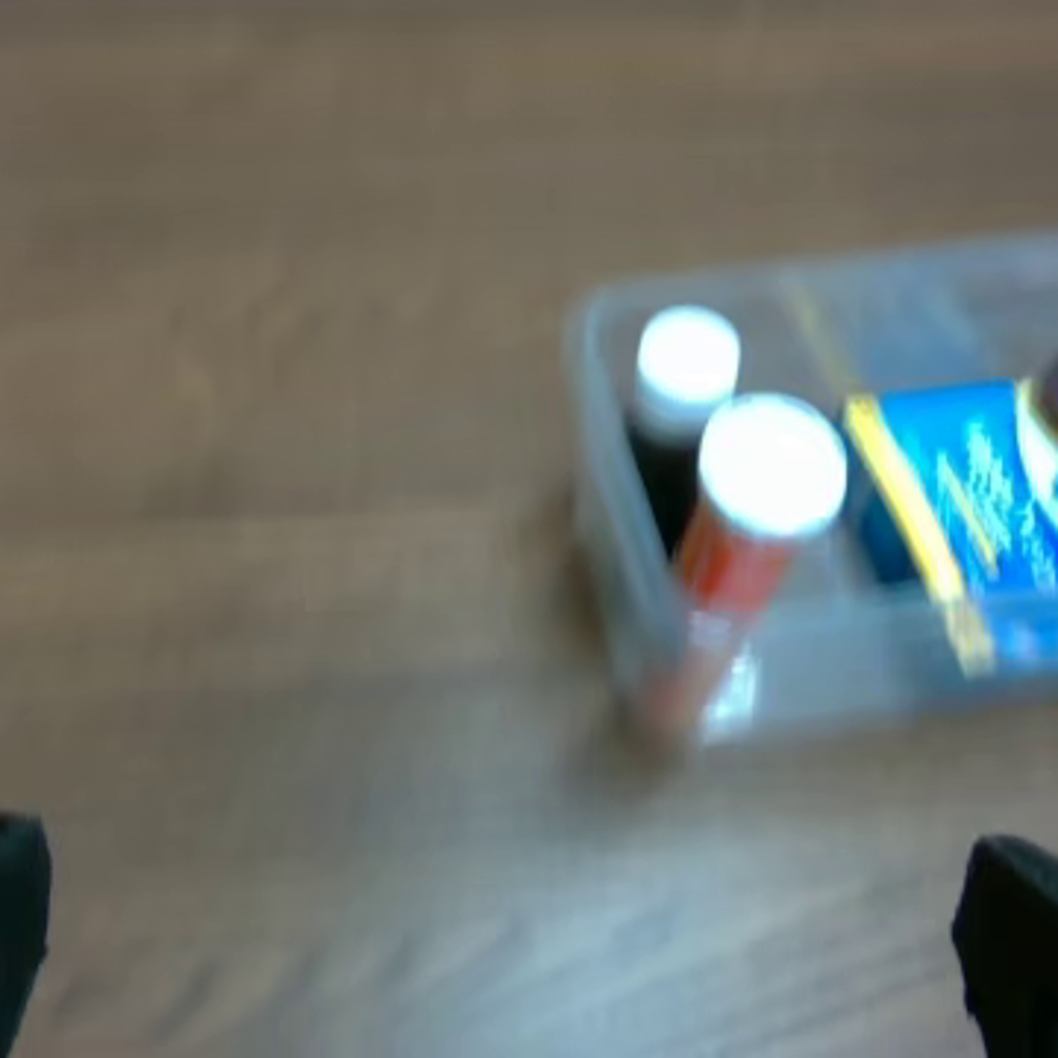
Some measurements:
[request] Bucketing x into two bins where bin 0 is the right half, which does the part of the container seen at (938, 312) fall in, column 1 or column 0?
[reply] Column 0.
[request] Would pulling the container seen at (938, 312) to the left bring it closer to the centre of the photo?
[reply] Yes.
